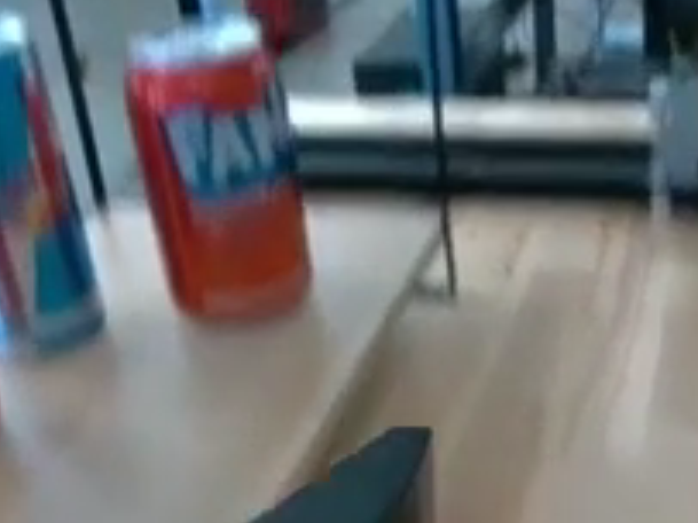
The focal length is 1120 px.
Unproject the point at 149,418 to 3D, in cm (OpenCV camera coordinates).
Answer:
(-7.6, 6.2, 45.9)

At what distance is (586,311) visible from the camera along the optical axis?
1.892 ft

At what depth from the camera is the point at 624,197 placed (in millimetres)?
695

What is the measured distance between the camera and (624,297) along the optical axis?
1.912ft

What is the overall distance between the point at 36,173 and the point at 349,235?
0.539ft

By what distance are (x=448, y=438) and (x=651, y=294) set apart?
16.0 centimetres

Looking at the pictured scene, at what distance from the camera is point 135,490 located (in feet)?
1.37

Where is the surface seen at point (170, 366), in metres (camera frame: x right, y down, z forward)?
(-0.073, 0.045, 0.493)

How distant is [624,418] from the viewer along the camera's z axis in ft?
1.59

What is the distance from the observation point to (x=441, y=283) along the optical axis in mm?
626

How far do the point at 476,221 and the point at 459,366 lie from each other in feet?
0.55

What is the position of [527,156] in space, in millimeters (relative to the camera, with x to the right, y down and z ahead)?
(121, -70, 743)

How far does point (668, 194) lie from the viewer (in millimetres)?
675

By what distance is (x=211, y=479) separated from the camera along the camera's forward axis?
0.42 meters

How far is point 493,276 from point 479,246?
0.04 m

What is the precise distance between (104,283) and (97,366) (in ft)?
0.26

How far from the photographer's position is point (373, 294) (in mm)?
531
